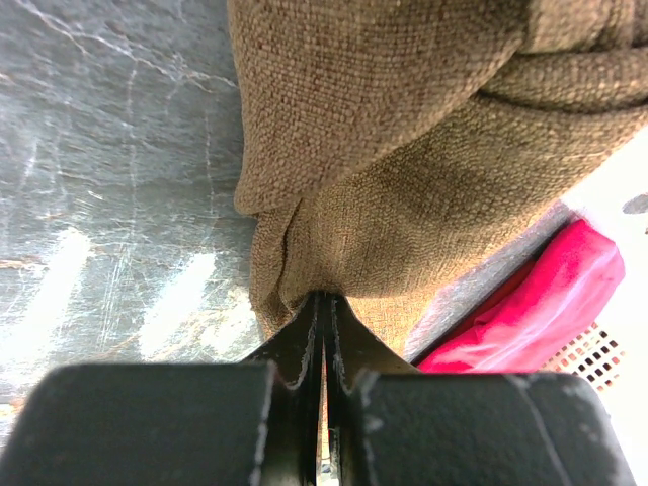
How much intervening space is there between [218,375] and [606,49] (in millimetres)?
99

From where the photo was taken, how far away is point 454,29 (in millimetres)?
79

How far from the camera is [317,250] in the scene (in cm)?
12.2

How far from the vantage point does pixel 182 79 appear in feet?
0.261

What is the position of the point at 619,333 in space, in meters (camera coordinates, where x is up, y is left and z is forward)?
(-0.097, -0.315, 0.426)

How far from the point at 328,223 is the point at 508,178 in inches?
1.94

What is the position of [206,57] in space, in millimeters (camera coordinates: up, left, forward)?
(37, 25, 79)

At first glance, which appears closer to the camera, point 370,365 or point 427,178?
point 370,365

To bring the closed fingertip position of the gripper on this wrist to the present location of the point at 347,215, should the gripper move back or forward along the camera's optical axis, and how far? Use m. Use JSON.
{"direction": "back", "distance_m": 0.034}

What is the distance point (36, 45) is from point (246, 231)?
6.6 cm

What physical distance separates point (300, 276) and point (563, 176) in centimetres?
7.9

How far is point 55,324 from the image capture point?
0.109m

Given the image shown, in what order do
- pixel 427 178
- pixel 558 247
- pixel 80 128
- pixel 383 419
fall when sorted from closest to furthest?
pixel 383 419
pixel 80 128
pixel 427 178
pixel 558 247

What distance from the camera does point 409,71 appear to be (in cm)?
8.4

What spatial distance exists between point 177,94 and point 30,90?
0.025 meters

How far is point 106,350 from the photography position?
127 millimetres

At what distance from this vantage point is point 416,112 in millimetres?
88

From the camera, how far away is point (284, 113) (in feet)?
0.296

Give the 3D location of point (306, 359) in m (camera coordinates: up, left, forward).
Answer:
(-0.024, 0.005, 0.081)

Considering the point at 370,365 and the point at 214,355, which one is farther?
the point at 214,355

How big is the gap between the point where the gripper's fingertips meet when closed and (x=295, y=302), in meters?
0.015

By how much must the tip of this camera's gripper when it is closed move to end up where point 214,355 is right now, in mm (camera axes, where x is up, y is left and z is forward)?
(-27, 46, 12)

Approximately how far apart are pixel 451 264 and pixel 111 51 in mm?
101

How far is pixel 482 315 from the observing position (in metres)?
0.286

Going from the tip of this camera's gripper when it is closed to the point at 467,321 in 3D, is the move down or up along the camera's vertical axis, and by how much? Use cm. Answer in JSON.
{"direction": "down", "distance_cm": 3.9}

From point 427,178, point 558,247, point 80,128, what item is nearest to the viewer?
point 80,128

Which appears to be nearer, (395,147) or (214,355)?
(395,147)
